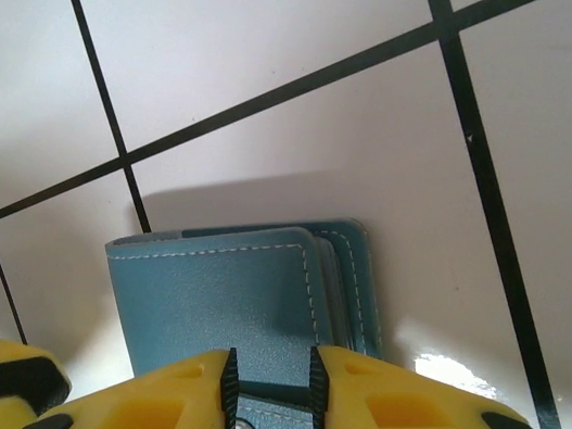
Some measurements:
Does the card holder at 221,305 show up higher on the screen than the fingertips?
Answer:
Yes.
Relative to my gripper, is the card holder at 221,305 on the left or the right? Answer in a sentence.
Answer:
In this image, the card holder at 221,305 sits on the gripper's left.
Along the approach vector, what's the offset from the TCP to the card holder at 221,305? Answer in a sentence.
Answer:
The remaining forward travel before the fingers are even with the card holder at 221,305 is 0.5 in.
